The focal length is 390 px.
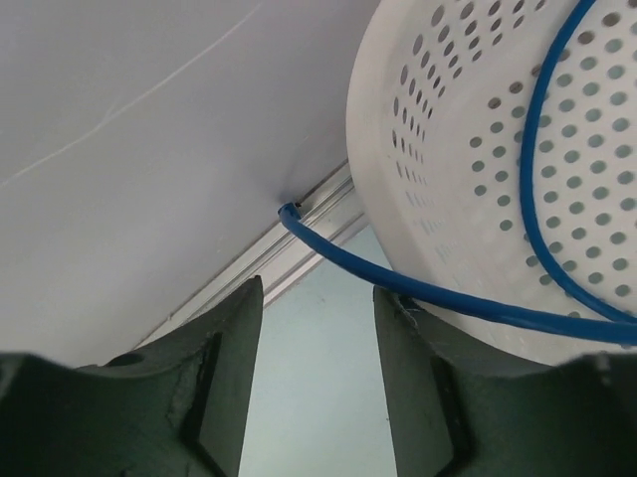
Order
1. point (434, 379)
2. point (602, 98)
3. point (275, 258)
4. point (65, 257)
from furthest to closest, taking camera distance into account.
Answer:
point (275, 258) → point (602, 98) → point (65, 257) → point (434, 379)

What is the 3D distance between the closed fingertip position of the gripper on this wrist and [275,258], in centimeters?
7.9

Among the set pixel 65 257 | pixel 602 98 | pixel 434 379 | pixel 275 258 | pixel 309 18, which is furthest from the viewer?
pixel 275 258

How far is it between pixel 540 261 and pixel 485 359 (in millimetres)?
127

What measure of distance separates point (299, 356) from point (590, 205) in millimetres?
163

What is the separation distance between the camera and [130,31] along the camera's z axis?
0.279ft

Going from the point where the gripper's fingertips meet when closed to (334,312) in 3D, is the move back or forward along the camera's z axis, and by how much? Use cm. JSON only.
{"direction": "forward", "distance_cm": 6.2}

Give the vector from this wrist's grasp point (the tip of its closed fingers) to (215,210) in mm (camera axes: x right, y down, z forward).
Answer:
(-51, -33, 43)

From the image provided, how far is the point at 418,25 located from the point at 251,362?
115 millimetres

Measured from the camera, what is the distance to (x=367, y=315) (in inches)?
8.10

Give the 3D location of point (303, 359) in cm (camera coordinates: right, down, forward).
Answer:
(-1.1, 6.6, 21.8)

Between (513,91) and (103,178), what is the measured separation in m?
0.172

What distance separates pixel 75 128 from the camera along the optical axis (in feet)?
0.320

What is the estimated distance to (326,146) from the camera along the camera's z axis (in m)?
0.210

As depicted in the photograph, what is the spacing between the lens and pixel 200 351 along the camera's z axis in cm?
8.0

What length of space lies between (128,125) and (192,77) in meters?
0.023

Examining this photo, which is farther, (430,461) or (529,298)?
(529,298)

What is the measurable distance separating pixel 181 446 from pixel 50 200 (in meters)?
0.087

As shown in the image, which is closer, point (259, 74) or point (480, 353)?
point (480, 353)

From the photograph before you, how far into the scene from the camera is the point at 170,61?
99 millimetres

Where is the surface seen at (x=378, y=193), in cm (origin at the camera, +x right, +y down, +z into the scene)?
(1.8, -1.6, 12.7)

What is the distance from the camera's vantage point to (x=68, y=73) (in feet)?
0.275

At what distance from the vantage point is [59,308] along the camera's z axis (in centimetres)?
17.4

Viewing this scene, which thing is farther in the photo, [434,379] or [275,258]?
[275,258]

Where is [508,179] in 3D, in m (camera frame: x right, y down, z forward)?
(0.088, -0.029, 0.182)

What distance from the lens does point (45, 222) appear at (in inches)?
4.72

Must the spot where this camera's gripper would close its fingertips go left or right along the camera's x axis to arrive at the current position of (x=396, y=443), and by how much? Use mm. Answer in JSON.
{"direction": "right", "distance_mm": 23}
